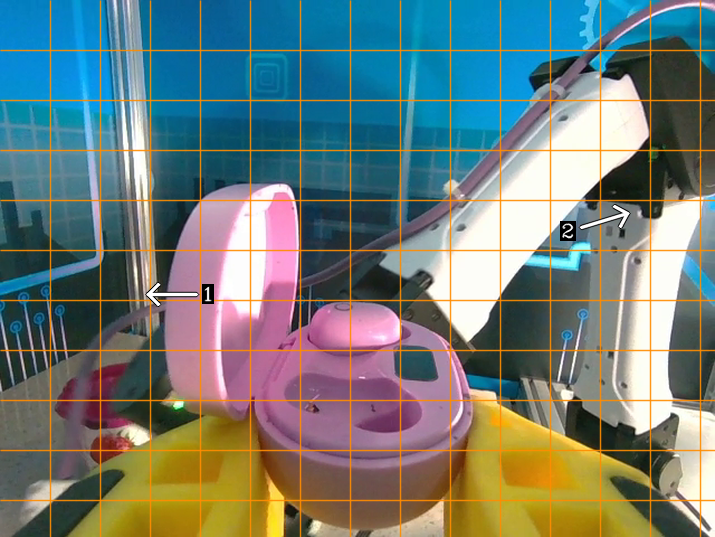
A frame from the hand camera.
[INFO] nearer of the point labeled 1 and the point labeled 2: The point labeled 2
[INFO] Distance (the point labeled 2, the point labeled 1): 82 centimeters
